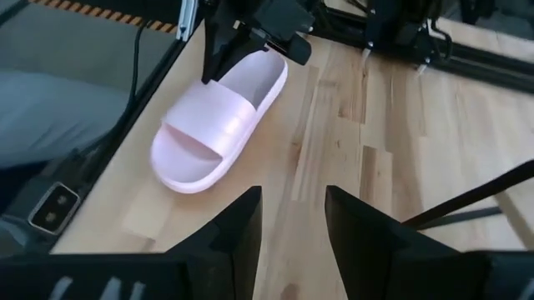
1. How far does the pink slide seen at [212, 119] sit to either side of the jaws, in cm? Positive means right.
-7.6
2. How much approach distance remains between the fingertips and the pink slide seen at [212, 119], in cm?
18.9
